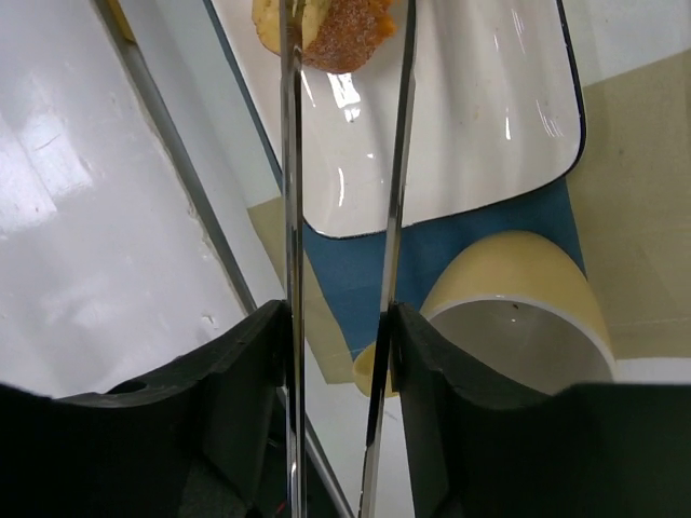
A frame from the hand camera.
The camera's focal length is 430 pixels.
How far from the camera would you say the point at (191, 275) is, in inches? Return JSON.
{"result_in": 13.3}
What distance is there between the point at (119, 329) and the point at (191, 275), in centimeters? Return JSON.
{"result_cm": 13.1}
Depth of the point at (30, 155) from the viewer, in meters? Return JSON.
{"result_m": 0.353}
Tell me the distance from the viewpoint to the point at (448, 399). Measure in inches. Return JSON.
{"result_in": 2.7}
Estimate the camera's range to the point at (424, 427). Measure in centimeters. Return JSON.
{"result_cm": 8.8}
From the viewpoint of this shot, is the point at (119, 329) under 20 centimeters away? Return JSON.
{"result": false}
